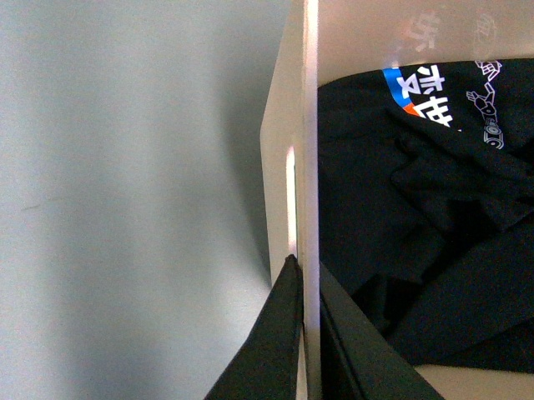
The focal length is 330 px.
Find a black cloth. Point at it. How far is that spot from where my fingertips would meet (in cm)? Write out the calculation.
Where the fingertips would meet: at (300, 265), depth ≈ 10.2 cm
Black cloth: at (427, 200), depth ≈ 28.3 cm
Ahead = object depth − fingertip depth = 28.3 − 10.2 = 18.1 cm
Right of the fingertips ≈ 12.7 cm
Down from the fingertips ≈ -2.2 cm
Total distance = √(ahead² + right² + down²) = √(18.1² + 12.7² + (-2.2)²) = 22.2 cm
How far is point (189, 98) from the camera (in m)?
0.338
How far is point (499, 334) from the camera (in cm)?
26.4
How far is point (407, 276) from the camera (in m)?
0.276
